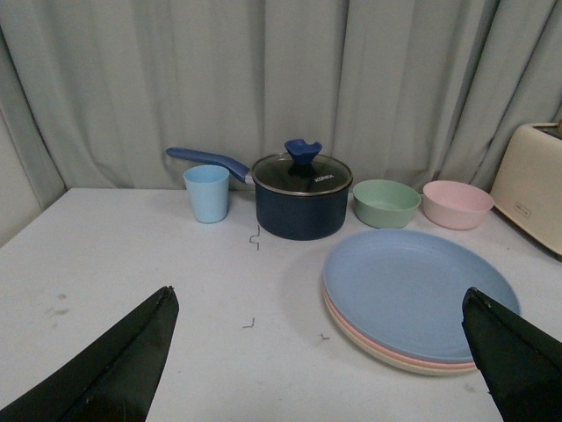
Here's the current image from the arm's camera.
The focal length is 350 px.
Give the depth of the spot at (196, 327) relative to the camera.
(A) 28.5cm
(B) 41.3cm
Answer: B
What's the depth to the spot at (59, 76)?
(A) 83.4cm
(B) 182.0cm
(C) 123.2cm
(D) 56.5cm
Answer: D
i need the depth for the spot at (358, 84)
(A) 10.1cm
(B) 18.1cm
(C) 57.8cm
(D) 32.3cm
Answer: C
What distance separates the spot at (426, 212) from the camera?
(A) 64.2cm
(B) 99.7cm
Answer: A
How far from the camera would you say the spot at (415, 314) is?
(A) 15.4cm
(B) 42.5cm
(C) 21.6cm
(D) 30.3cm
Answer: B
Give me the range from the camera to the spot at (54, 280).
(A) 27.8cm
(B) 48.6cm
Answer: B
